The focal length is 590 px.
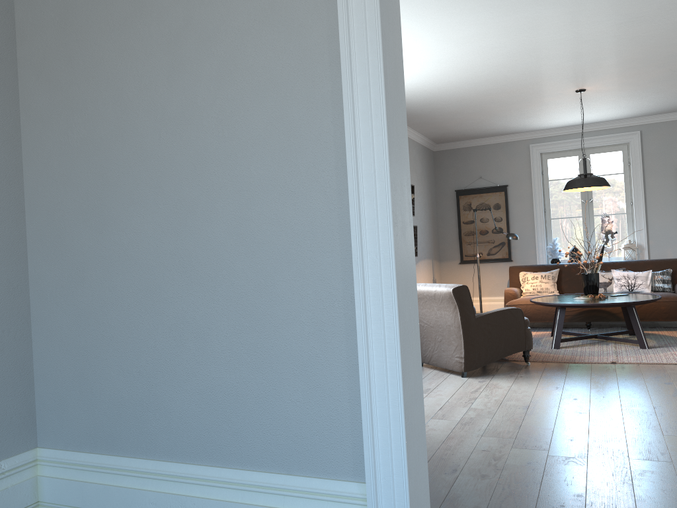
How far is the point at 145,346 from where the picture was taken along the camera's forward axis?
2273 millimetres

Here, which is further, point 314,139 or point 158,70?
point 158,70

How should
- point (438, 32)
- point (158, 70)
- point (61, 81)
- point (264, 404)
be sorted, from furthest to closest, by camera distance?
point (438, 32) → point (61, 81) → point (158, 70) → point (264, 404)

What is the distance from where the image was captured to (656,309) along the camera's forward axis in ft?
22.1

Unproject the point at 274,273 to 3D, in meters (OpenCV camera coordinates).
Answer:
(-0.22, 0.08, 2.04)

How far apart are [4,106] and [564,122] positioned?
716 centimetres

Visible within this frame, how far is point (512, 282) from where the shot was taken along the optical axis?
8.08 meters

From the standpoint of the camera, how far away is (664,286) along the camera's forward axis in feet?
23.5

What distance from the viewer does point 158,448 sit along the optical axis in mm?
2255

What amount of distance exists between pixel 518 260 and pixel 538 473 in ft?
20.2

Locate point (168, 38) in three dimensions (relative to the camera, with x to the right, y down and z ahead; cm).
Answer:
(-64, -80, 221)

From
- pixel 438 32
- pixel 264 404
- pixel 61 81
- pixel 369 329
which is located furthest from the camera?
pixel 438 32

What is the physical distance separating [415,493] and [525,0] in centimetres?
336

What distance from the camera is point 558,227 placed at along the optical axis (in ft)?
27.8

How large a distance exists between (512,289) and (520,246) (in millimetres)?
1228

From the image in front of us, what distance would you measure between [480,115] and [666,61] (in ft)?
7.25

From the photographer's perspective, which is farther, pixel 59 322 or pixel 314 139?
pixel 59 322

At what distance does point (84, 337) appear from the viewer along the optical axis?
2.40m

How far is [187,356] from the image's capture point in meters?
2.19

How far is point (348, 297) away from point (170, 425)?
89cm

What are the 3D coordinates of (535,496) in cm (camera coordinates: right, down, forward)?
(86, 107, 256)

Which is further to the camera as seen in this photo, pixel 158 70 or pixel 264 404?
pixel 158 70

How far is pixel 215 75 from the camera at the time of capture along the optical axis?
2.13 meters
